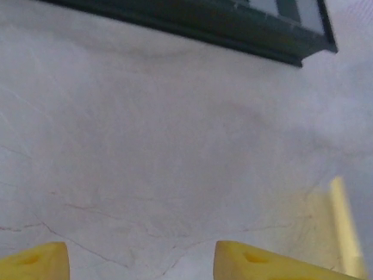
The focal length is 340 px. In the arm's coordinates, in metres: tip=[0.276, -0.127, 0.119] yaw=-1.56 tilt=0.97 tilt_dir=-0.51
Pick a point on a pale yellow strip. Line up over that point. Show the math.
Pale yellow strip: at (343, 226)
Going straight down, the gripper lands at: (21, 256)
Gap right in the picture ≈ 0.331 m
Gap up in the picture ≈ 0.026 m
Picture right, in the arm's axes = (cos(yaw), sin(yaw)) = (cos(-1.56), sin(-1.56)) = (0.011, -1.000)
Picture up, in the arm's axes = (-sin(yaw), cos(yaw)) = (1.000, 0.011)
Move = gap right × picture right + gap up × picture up = 0.331 × (0.011, -1.000) + 0.026 × (1.000, 0.011) = (0.030, -0.331) m
Goal = tip + move = (0.276, -0.127) + (0.030, -0.331) = (0.306, -0.458) m
Length of the move = √(0.030² + (-0.331)²) = 0.332 m
Lined up already (within 0.02 m)? 0.332 ≥ 0.02, so no
